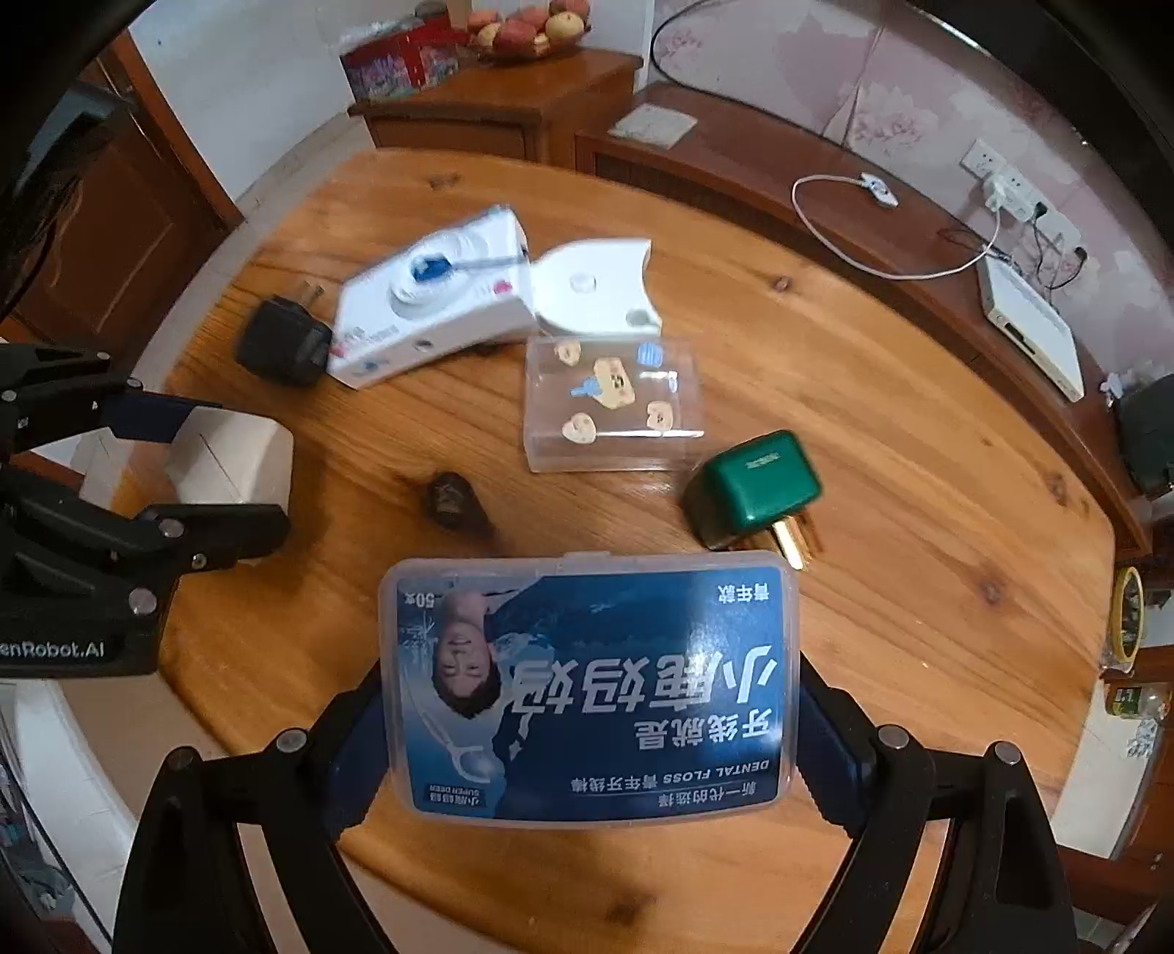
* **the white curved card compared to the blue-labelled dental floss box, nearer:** the blue-labelled dental floss box
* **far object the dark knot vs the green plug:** the dark knot
